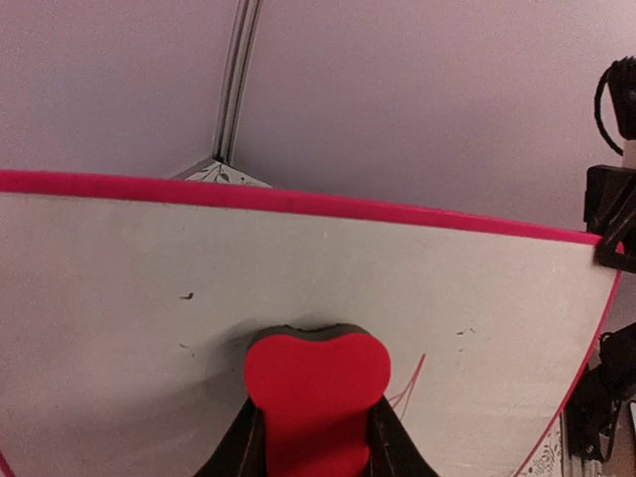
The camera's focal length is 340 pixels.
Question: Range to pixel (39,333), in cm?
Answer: 7.3 cm

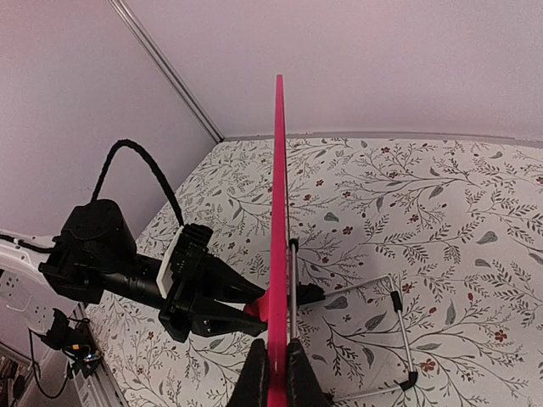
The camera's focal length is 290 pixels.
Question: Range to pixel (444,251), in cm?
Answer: 33.5 cm

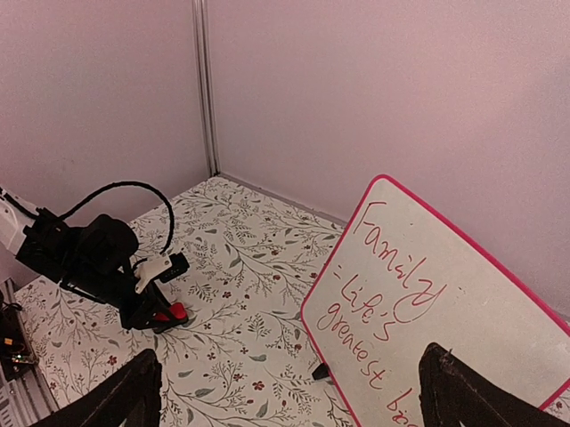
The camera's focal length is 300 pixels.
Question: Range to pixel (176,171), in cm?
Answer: 90.7 cm

